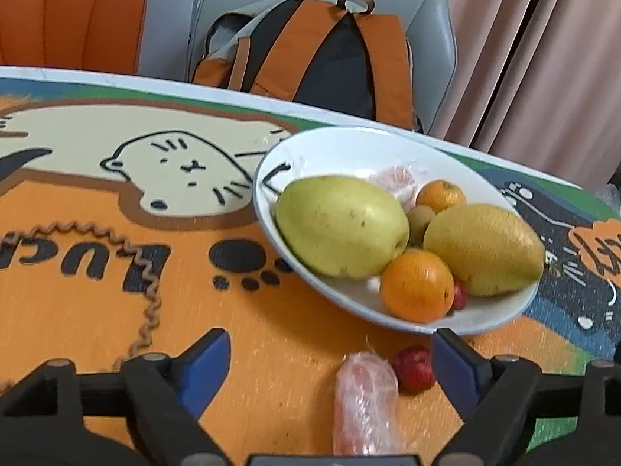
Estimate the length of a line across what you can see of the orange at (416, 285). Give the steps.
True span ≈ 4.1 cm
Edge pixels: (380, 280), (453, 292)
Span in the image = √((453 - 380)² + (292 - 280)²) = 74 px
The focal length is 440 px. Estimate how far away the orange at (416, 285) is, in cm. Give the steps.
Depth = focal length · true span / span in the image = 440 · 4.1 / 74 = 24.4 cm
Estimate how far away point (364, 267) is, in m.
0.244
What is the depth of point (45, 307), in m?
0.206
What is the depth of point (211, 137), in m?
0.372
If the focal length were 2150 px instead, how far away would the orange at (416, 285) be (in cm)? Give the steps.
Depth = focal length · true span / span in the image = 2150 · 4.1 / 74 = 119.1 cm
